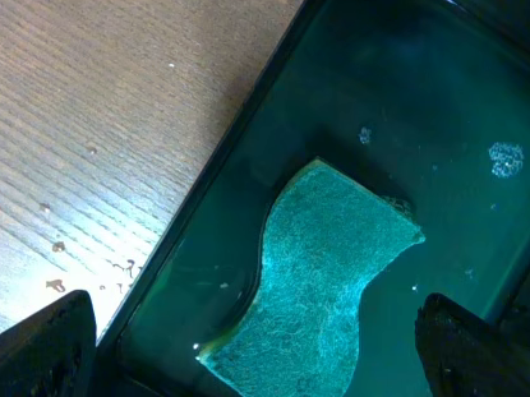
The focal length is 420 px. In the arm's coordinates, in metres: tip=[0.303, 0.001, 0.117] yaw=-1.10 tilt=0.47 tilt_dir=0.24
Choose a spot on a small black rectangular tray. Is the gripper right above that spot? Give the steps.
Small black rectangular tray: at (227, 180)
Where the gripper would land: (228, 230)
Offset right in the picture ≈ -0.001 m
Offset up in the picture ≈ 0.027 m
Picture right, in the arm's axes = (cos(yaw), sin(yaw)) = (cos(-1.10), sin(-1.10)) = (0.454, -0.891)
Picture up, in the arm's axes = (-sin(yaw), cos(yaw)) = (0.891, 0.454)
Move = offset right × picture right + offset up × picture up = -0.001 × (0.454, -0.891) + 0.027 × (0.891, 0.454) = (0.024, 0.013) m
Target = tip + move = (0.303, 0.001) + (0.024, 0.013) = (0.327, 0.014) m
Distance to move = √(0.024² + 0.013²) = 0.027 m
Lined up (within 0.02 m)? 0.027 ≥ 0.02, so no
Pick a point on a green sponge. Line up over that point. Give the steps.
Green sponge: at (318, 276)
Where the gripper would land: (228, 230)
Offset right in the picture ≈ 0.042 m
Offset up in the picture ≈ -0.018 m
Picture right, in the arm's axes = (cos(yaw), sin(yaw)) = (cos(-1.10), sin(-1.10)) = (0.454, -0.891)
Picture up, in the arm's axes = (-sin(yaw), cos(yaw)) = (0.891, 0.454)
Move = offset right × picture right + offset up × picture up = 0.042 × (0.454, -0.891) + (-0.018) × (0.891, 0.454) = (0.003, -0.046) m
Target = tip + move = (0.303, 0.001) + (0.003, -0.046) = (0.306, -0.045) m
Distance to move = √(0.003² + (-0.046)²) = 0.046 m
Lined up to begin with (within 0.02 m)? 0.046 ≥ 0.02, so no
